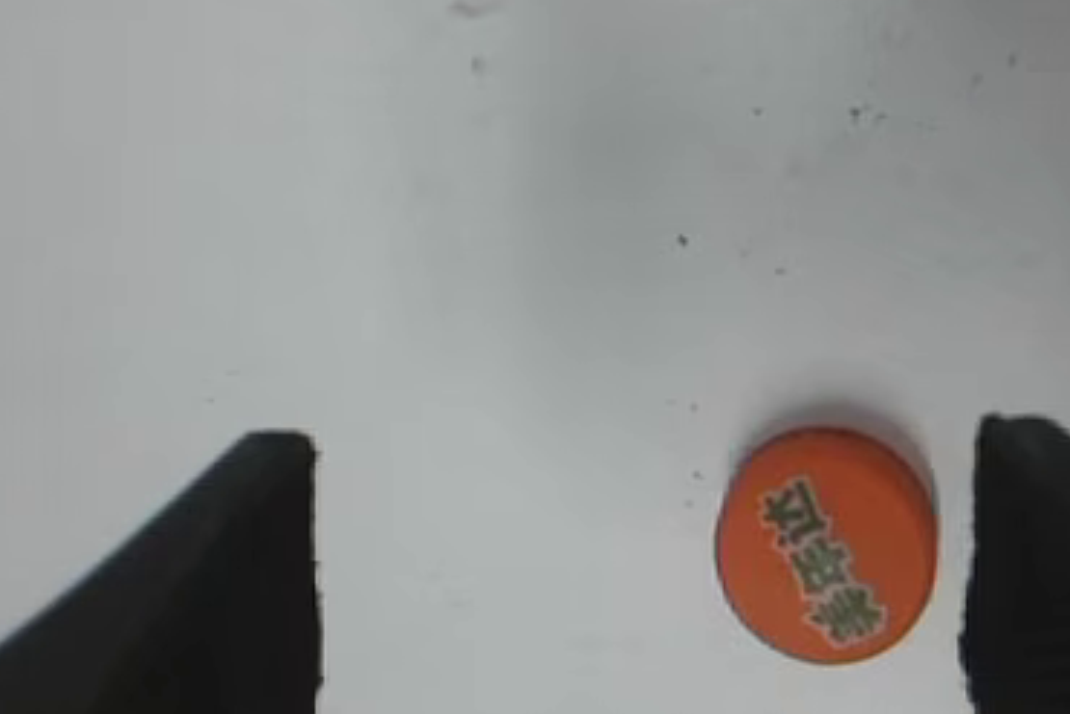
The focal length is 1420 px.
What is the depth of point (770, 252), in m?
0.18
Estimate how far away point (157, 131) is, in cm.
19.6
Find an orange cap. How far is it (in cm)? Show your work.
Position in the image: (831, 521)
Endpoints: (827, 429), (827, 663)
Size in pixels = 663 - 429 = 234 px
Real size: about 2.8 cm
Distance = focal length * real size / size in pixels = 1420 * 2.8 / 234 = 17.0 cm
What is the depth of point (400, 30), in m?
0.19
